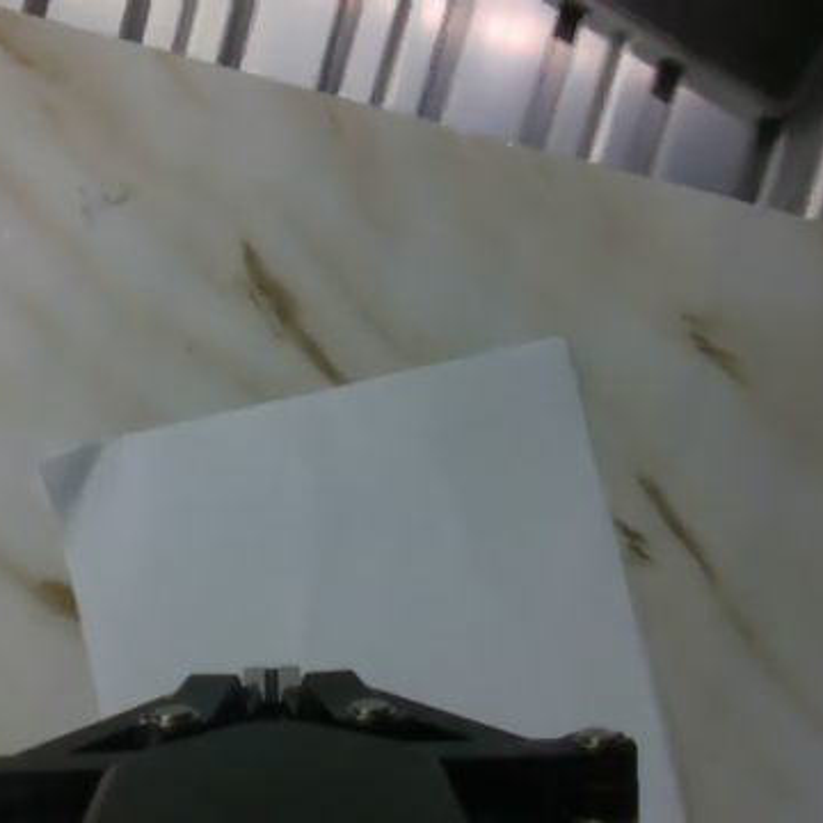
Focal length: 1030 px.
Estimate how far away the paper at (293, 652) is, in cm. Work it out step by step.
Physical size ≈ 20.8 cm
Opposite edges: (99, 697), (623, 578)
Apparent size = √((623 − 99)² + (697 − 578)²) = 537 px
Depth = focal length × physical size / apparent size = 1030 × 20.8 / 537 = 39.9 cm
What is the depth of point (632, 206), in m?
0.382
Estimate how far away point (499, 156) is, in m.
0.386
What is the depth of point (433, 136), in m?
0.388
